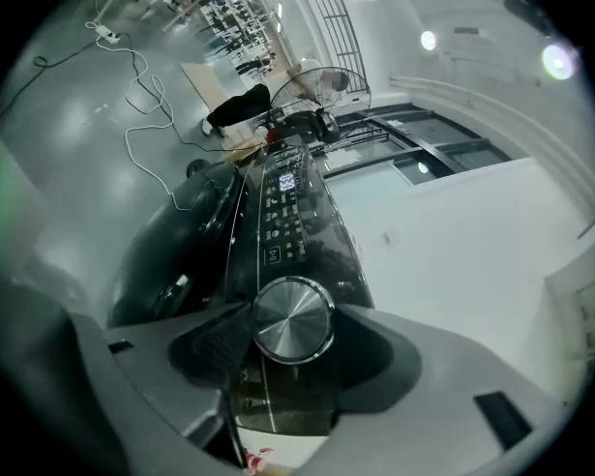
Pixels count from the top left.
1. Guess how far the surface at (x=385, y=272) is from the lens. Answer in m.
Around 0.771 m.
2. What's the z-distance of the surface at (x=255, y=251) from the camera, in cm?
13.2 cm.
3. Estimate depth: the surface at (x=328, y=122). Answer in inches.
Estimated at 30.1 in.
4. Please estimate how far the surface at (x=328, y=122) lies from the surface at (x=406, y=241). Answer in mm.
The distance is about 902 mm.
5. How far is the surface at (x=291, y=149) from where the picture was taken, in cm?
I'd estimate 22.8 cm.
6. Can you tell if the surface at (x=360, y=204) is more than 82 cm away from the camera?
yes
